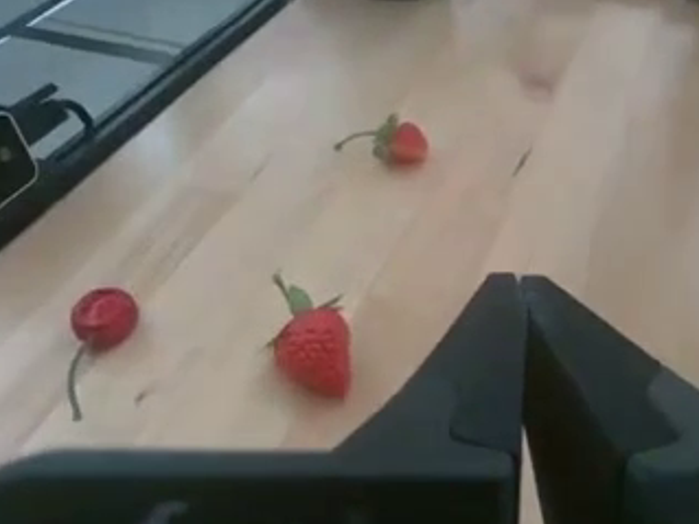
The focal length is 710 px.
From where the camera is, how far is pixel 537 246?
1.164 ft

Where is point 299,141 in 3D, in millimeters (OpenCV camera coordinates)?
(-29, -74, 435)

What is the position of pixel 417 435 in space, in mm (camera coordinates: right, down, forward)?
(6, 14, 60)

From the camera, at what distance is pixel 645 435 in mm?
59

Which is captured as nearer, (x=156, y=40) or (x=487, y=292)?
(x=487, y=292)

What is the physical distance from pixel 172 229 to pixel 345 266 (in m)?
0.097

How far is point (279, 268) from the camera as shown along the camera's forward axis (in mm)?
359

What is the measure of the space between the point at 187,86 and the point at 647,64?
0.322 metres

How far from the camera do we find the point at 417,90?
1.532 ft

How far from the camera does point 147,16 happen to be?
244.4 centimetres

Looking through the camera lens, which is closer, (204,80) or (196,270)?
(196,270)

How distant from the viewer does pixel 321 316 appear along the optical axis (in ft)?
0.985

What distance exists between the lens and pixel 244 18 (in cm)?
55.0

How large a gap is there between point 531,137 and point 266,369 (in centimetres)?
21.7

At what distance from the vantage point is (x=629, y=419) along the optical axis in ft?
0.202

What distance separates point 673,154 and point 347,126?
200mm

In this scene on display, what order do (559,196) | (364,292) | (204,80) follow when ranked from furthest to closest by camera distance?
(204,80), (559,196), (364,292)
